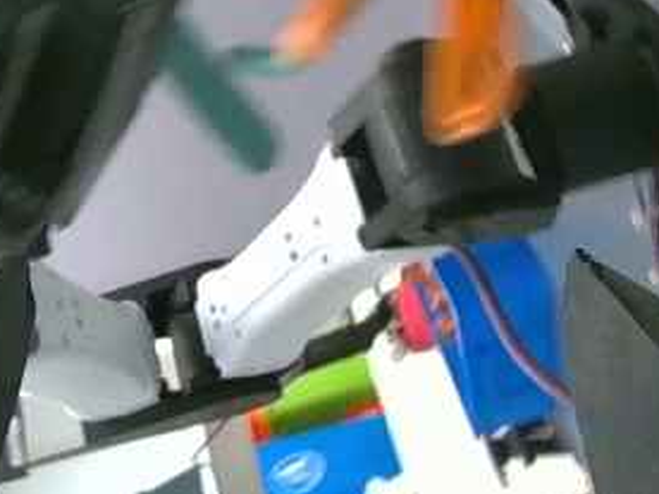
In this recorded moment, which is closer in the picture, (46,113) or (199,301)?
(46,113)

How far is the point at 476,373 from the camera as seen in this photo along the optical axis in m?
0.869

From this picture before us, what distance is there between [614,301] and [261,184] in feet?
2.158

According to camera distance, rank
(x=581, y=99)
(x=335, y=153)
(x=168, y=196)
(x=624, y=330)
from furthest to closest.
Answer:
1. (x=168, y=196)
2. (x=335, y=153)
3. (x=581, y=99)
4. (x=624, y=330)

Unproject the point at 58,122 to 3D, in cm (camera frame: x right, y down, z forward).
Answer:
(-6.6, -3.0, 22.5)

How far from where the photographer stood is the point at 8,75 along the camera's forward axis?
0.219 meters

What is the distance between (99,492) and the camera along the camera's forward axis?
11.661 feet

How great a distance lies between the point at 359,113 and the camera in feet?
1.367

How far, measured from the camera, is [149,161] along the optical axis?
2.419 ft

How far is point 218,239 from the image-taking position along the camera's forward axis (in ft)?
2.608

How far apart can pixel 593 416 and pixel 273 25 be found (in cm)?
59.3

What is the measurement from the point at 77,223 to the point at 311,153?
19.8cm

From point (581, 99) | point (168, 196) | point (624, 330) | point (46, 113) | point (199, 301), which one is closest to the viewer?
point (624, 330)

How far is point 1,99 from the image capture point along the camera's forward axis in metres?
0.225

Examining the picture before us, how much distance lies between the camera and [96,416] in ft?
1.885

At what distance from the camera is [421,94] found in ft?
1.283

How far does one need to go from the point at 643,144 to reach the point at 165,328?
32.8 cm

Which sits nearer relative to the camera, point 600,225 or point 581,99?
point 581,99

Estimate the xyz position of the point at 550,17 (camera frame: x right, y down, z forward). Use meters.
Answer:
(0.136, -0.142, 0.568)

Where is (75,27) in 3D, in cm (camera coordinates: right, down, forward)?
(-5.6, -4.8, 20.3)

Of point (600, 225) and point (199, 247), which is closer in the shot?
point (600, 225)

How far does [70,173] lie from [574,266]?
0.134 meters

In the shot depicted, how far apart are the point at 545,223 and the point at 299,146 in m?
0.365
